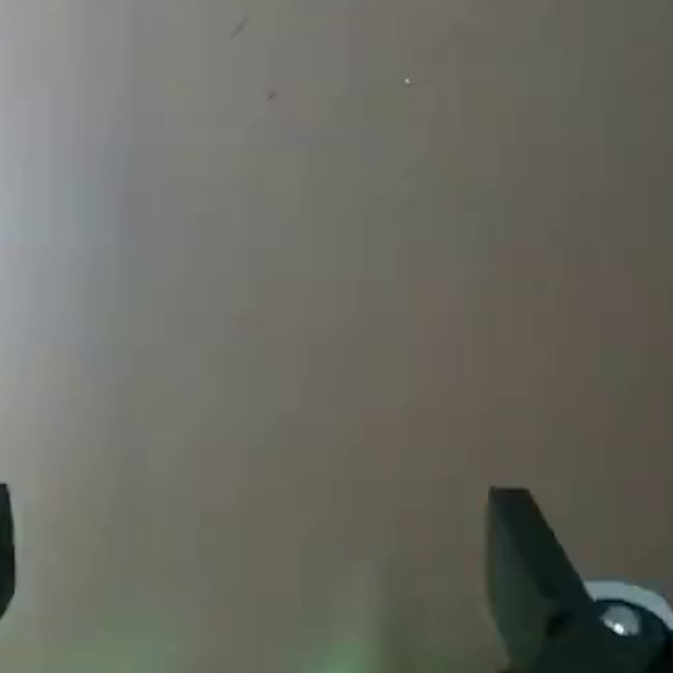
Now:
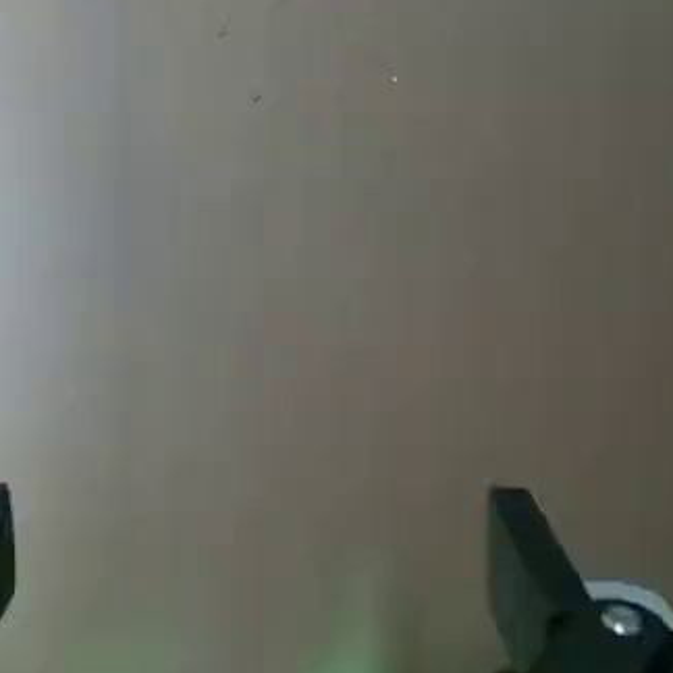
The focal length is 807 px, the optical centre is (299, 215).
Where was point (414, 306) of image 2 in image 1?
[419, 308]
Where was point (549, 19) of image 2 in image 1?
[563, 28]
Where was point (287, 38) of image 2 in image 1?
[303, 38]
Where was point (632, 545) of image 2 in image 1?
[627, 552]
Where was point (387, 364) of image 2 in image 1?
[390, 365]
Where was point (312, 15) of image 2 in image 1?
[328, 16]
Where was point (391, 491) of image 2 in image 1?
[390, 492]
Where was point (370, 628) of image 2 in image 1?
[365, 627]
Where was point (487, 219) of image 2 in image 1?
[494, 224]
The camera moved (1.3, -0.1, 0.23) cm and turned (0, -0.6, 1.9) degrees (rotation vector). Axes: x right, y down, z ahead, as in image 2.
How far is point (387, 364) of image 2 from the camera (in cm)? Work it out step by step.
Match in image 1: (390, 365)
Lens distortion: small
Corrected for the turn = (390, 365) rotated by (0, 0.6, -1.9) degrees = (403, 362)
Shift in x = 403 − 387 = 16 px
Pixels from centre = 403 − 299 = 104 px
Depth = (focal length × move right − pixels from centre × move ahead) / shift = (807 × 1.3 − 104 × 0.23) / 16 = (1049.1 − 23.92) / 16 = 1025.18 / 16 = 64.1 cm
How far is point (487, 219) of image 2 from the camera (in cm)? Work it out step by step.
Match in image 1: (494, 224)
Lens distortion: small
Corrected for the turn = (494, 224) rotated by (0, 0.6, -1.9) degrees = (503, 217)
Shift in x = 503 − 487 = 16 px
Pixels from centre = 503 − 299 = 204 px
Depth = (focal length × move right − pixels from centre × move ahead) / shift = (807 × 1.3 − 204 × 0.23) / 16 = (1049.1 − 46.92) / 16 = 1002.18 / 16 = 62.6 cm
